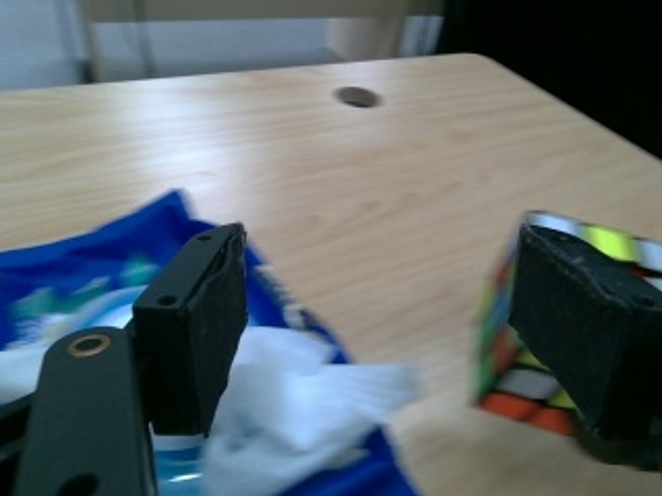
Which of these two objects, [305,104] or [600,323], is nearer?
[600,323]

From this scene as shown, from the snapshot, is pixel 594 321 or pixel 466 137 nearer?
pixel 594 321

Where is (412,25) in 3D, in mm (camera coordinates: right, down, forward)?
(344, -937, 1881)

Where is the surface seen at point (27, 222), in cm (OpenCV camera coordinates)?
(-19.2, -1.6, 28.4)

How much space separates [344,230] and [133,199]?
14.9 cm

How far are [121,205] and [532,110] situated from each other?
17.47 inches

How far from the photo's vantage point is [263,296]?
22.9 cm

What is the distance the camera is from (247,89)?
1.491 feet

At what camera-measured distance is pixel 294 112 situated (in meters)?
0.435

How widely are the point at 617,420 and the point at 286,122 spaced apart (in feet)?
1.260

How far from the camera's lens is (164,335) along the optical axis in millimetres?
70

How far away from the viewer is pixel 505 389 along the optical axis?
0.519ft

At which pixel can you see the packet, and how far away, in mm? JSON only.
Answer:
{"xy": [52, 288], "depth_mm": 225}

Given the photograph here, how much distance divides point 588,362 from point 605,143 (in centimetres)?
48.6

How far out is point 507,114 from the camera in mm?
494

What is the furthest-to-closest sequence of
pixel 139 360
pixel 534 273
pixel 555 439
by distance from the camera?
pixel 555 439, pixel 534 273, pixel 139 360

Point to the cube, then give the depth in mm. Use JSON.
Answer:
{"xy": [522, 393], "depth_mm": 156}

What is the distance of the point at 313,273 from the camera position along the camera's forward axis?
0.284 m

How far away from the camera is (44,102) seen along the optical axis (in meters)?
0.388
